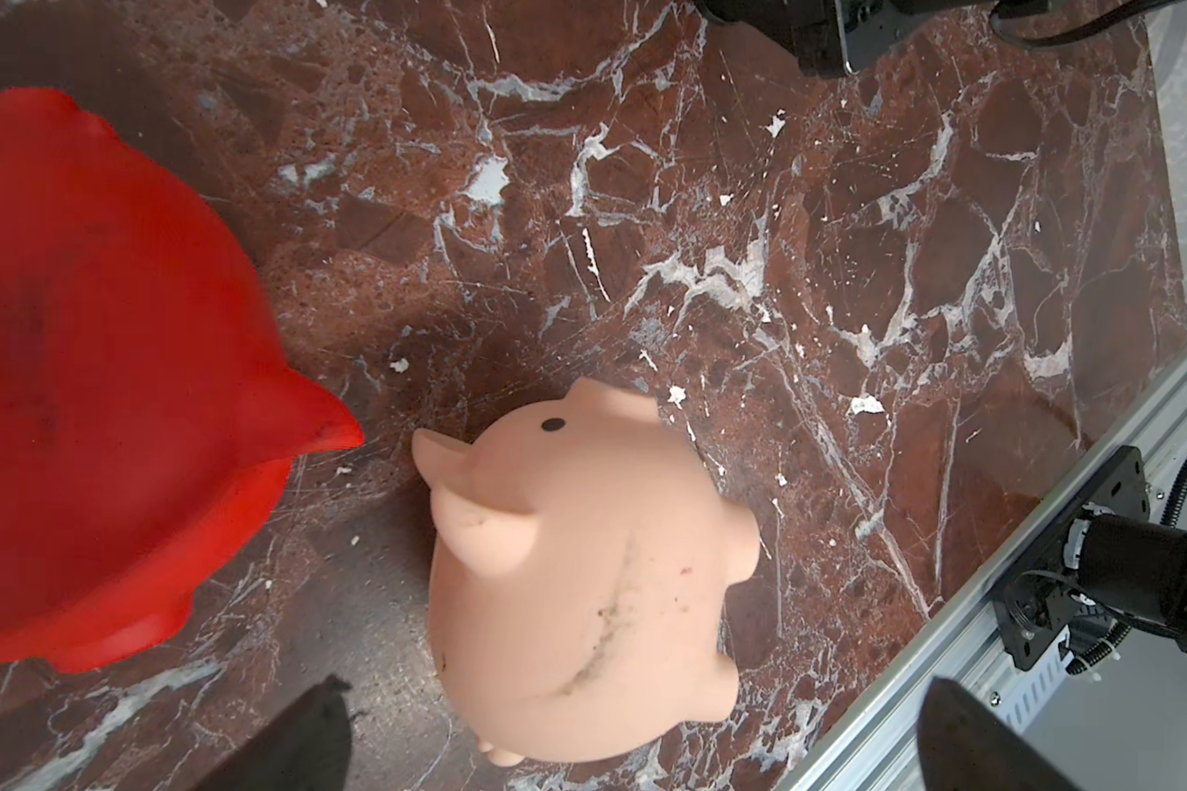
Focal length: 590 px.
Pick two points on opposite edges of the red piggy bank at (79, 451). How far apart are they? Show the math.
Physical size ≈ 12.1 cm
Endpoints: (79, 108), (79, 672)
Apparent size = 672 - 108 = 564 px
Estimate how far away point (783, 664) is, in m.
0.330
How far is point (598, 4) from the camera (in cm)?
25.9
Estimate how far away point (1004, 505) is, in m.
0.421
